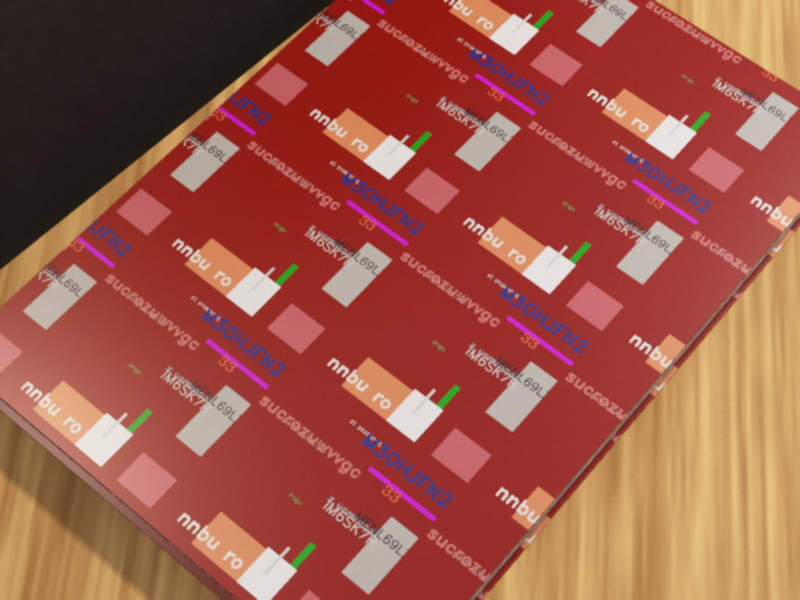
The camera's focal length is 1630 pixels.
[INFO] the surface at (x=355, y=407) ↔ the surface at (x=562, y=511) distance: 5.7 cm
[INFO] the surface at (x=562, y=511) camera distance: 39.7 cm
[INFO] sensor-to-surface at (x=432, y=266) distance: 41.4 cm
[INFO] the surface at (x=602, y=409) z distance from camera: 39.5 cm
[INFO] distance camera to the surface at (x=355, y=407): 39.5 cm
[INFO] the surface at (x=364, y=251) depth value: 41.6 cm
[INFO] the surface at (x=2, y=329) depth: 40.6 cm
